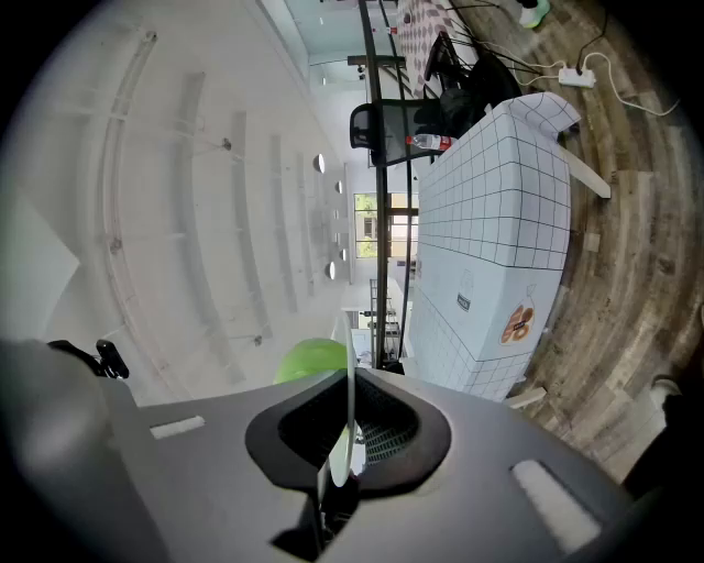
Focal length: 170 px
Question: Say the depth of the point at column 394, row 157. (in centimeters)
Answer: 82.8 centimeters.

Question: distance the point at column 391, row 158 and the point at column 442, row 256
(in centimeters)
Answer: 66.3 centimeters.

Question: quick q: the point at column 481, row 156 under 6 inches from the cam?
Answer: No.

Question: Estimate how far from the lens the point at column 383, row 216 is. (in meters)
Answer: 1.104 meters.

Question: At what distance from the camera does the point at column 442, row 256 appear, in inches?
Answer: 27.2 inches.

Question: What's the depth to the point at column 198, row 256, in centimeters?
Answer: 193.1 centimeters.

